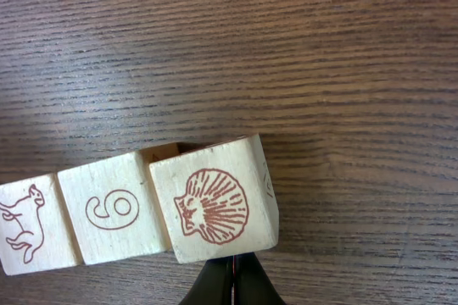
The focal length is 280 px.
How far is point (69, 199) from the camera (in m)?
0.081
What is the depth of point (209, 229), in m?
0.073
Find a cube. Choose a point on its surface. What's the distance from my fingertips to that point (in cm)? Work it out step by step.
Where the fingertips would meet: at (232, 252), depth ≈ 9.5 cm
Cube: at (215, 195), depth ≈ 7.1 cm
Forward = object depth − fingertip depth = 7.1 − 9.5 = -2.4 cm
Right of the fingertips ≈ -0.4 cm
Down from the fingertips ≈ -2.4 cm
Distance = √(forward² + right² + down²) = √((-2.4)² + (-0.4)² + (-2.4)²) = 3.4 cm
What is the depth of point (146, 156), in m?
0.078
